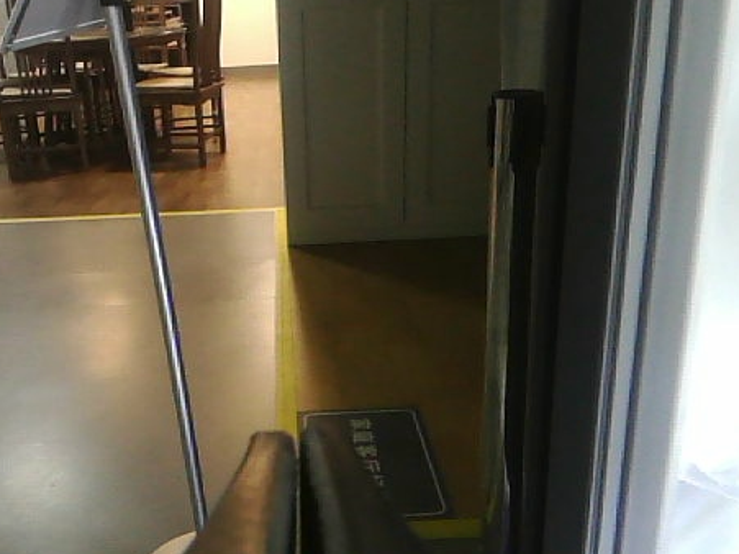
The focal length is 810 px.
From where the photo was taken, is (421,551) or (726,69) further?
(726,69)

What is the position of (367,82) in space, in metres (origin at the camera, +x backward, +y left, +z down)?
(-3.061, 0.008, -0.732)

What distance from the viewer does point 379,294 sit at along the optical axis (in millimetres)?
2742

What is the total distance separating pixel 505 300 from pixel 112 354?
5.002 feet

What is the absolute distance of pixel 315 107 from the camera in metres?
3.073

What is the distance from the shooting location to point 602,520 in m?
0.604

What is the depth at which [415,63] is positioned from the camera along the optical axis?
3055 millimetres

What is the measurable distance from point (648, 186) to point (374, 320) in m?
2.034

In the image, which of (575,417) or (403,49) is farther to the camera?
(403,49)

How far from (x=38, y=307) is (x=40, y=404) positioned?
716mm

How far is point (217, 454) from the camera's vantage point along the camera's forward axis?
1.869 m

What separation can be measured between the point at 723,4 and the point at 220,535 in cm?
48.1

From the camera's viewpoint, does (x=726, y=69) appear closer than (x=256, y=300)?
Yes

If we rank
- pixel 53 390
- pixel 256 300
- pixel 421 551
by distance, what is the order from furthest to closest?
pixel 256 300 > pixel 53 390 > pixel 421 551

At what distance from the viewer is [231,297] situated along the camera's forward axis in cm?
278.0

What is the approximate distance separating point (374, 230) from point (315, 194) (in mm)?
283

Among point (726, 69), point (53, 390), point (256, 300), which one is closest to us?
point (726, 69)

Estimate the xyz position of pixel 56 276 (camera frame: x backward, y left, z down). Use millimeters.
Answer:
(-2991, 1189, -3)

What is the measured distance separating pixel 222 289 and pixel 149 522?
1.312m

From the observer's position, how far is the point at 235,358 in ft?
7.711

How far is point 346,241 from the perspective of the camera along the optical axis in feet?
10.746

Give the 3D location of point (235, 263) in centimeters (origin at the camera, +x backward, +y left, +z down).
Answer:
(-310.5, 52.1, -5.5)

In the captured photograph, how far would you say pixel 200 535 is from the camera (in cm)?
8.4
